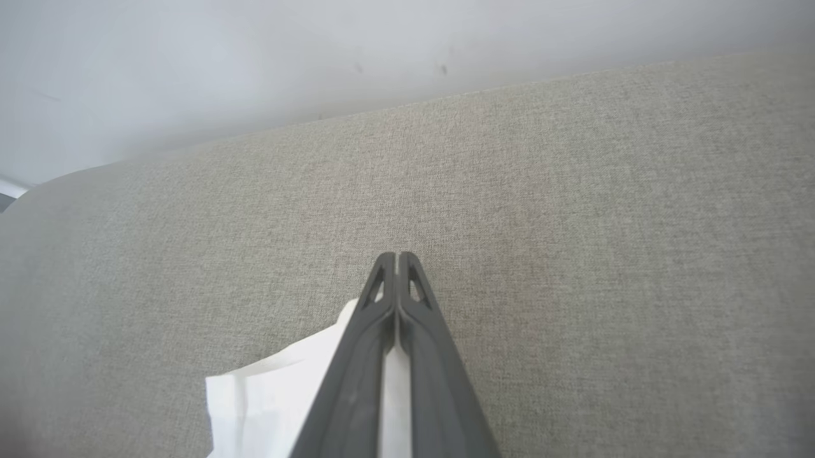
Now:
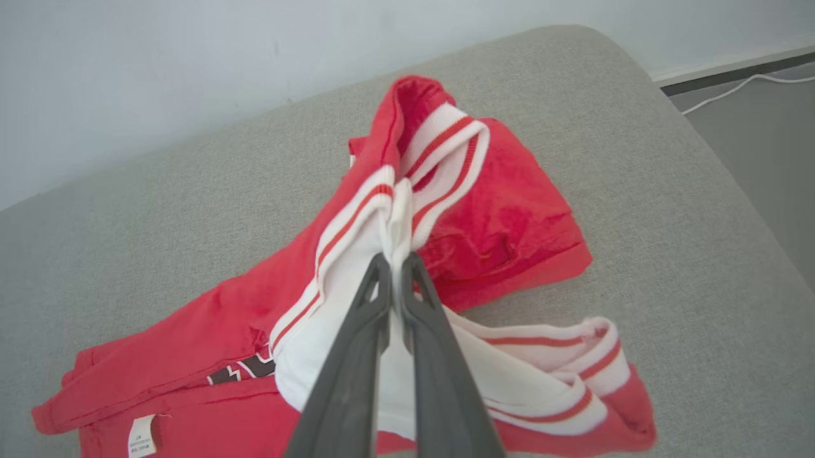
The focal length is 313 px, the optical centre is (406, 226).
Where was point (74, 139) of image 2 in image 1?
[130, 85]
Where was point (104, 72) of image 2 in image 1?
out of view
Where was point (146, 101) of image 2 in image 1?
[227, 42]
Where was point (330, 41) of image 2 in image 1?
out of view
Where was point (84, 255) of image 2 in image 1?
[100, 346]
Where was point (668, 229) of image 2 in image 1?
out of view
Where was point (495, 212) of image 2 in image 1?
out of view
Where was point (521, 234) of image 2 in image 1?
out of view
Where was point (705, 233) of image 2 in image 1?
out of view
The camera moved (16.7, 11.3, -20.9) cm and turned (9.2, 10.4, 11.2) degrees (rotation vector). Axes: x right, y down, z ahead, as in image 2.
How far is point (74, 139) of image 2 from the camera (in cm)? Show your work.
Match in image 1: (130, 85)
Lens distortion: too large to triangulate
Estimated depth ≈ 52.9 cm
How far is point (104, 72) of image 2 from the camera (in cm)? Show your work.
Match in image 1: out of view, so can't triangulate
Estimated depth ≈ 44.3 cm
